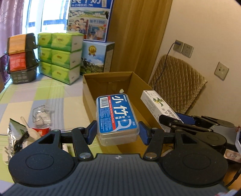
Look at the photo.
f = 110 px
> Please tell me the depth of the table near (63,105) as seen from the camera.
Approx. 16.1 inches
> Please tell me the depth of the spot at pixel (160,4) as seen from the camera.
Approx. 23.8 inches
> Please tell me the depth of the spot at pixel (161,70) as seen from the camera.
Approx. 32.1 inches
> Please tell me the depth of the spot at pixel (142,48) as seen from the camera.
Approx. 31.7 inches
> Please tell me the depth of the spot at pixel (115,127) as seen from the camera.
Approx. 5.2 inches
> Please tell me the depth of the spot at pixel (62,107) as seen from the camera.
Approx. 15.8 inches
